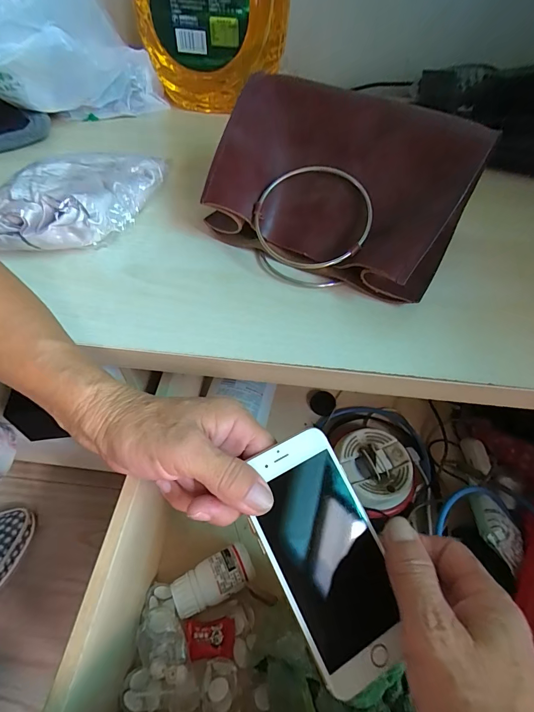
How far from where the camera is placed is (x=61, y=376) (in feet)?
0.70

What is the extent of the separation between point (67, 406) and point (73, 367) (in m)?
0.02

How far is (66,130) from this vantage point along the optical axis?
50.5cm

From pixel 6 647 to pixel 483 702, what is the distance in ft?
1.69

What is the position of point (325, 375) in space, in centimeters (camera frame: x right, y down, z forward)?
(4.2, 1.4, 26.3)

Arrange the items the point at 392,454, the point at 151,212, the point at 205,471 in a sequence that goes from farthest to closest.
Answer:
the point at 392,454
the point at 151,212
the point at 205,471

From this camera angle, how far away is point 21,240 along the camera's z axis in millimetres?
300

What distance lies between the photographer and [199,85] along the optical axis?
0.54m

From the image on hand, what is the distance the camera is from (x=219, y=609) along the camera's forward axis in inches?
13.22

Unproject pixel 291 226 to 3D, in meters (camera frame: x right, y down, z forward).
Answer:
(0.023, -0.118, 0.327)

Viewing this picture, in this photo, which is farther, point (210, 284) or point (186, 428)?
point (210, 284)

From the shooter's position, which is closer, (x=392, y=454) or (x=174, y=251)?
(x=174, y=251)

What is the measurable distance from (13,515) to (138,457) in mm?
404

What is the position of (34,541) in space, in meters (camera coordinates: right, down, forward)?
(-0.309, 0.246, 0.478)

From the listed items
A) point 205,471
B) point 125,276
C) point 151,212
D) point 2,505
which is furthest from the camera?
point 2,505

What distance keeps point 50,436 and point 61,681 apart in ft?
0.93

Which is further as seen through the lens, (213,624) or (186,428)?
(213,624)

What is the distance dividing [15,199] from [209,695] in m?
0.44

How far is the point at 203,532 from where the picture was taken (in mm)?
378

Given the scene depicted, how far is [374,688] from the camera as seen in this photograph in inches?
10.33

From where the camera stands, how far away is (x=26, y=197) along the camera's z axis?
30.3 centimetres

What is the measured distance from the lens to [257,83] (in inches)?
12.85

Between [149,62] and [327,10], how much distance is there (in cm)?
30.2
